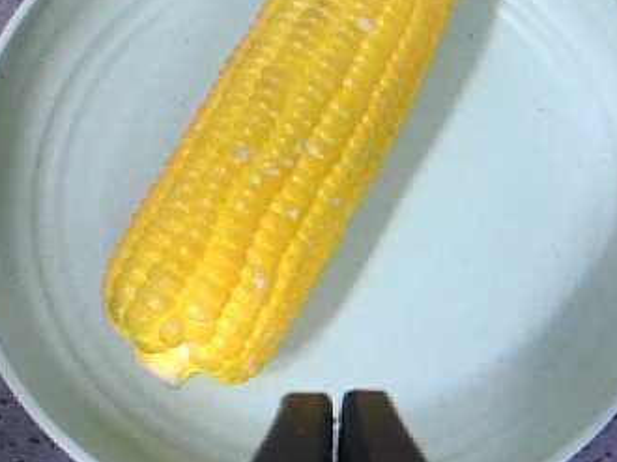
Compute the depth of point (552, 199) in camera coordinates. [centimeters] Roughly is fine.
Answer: 26 cm
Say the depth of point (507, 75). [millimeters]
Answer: 273 mm
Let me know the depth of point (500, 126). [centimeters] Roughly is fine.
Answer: 27 cm
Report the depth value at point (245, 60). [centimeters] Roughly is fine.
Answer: 23 cm
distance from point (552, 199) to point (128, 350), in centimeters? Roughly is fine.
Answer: 13 cm
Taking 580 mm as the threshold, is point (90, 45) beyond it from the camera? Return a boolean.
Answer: False
